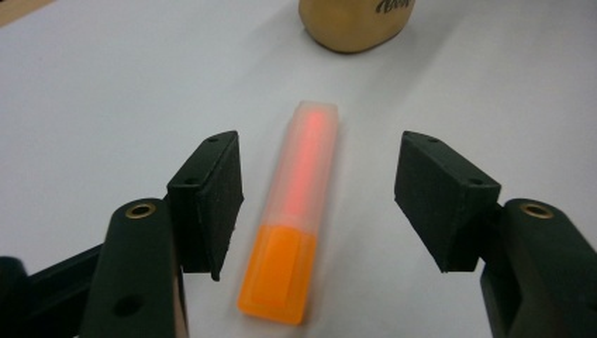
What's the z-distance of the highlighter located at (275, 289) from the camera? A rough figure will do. 0.12 meters
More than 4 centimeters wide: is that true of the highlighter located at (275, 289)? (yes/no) No
